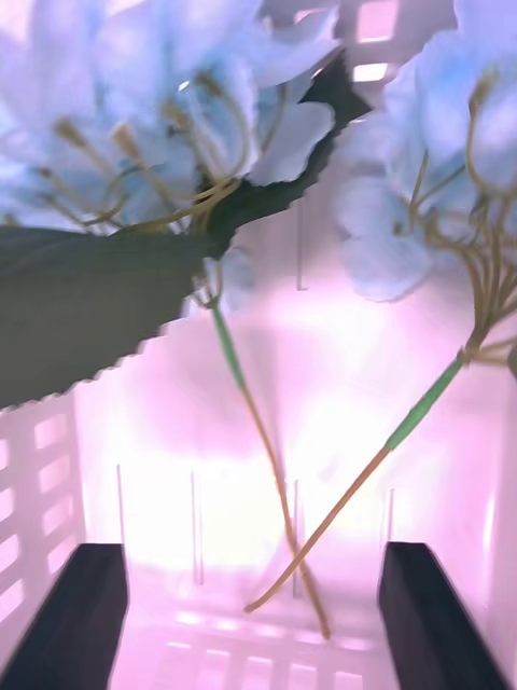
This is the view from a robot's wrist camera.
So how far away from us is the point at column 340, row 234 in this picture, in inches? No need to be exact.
8 inches

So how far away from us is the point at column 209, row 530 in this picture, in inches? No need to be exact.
10 inches

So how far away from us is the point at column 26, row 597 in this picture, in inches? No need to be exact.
8 inches

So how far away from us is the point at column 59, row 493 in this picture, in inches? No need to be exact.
10 inches

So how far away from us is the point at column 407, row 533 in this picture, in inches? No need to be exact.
9 inches

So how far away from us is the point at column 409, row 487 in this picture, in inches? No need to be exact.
9 inches

